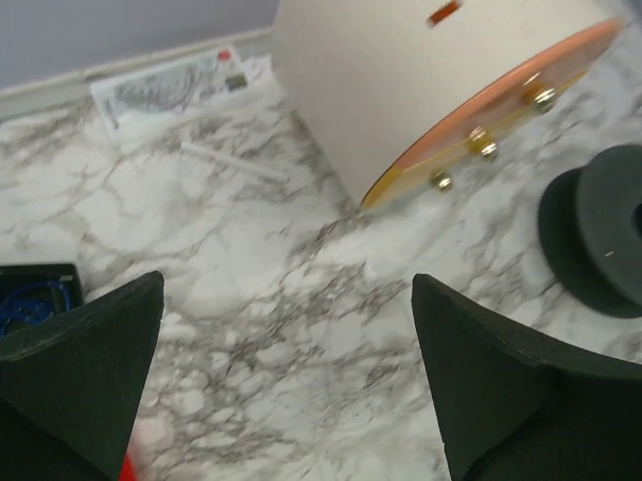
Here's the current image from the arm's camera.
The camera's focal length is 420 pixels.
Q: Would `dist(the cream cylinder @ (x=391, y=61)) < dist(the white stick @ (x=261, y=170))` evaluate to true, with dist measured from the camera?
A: yes
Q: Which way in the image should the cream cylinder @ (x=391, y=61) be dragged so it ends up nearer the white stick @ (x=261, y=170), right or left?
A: left
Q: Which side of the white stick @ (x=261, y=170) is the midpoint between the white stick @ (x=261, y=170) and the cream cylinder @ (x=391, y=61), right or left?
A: right
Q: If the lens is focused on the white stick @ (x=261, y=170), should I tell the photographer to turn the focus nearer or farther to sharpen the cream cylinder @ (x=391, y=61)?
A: nearer
